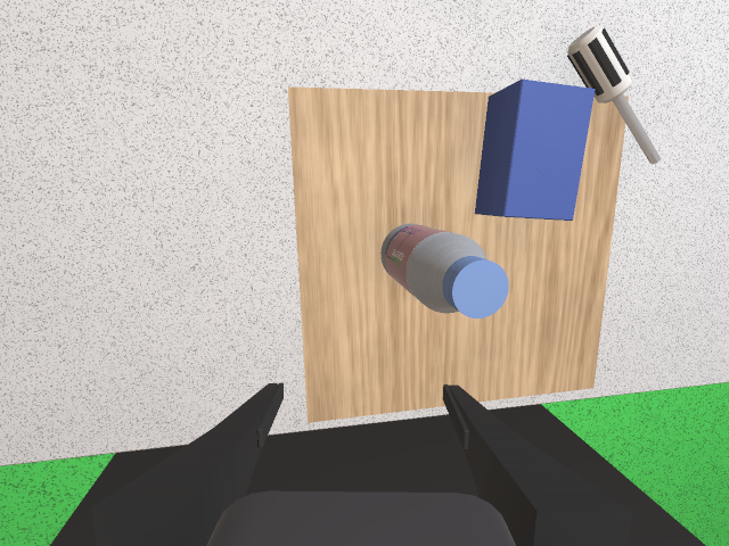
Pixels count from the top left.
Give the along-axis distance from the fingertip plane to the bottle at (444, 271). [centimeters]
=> 4.2 centimeters
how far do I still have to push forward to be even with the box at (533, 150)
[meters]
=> 0.114 meters
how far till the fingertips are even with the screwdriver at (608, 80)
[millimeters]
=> 147 millimeters
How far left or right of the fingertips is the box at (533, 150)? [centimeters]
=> 11.6 centimeters to the right
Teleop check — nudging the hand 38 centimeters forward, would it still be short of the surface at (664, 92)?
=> No
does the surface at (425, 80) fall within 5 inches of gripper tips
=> No
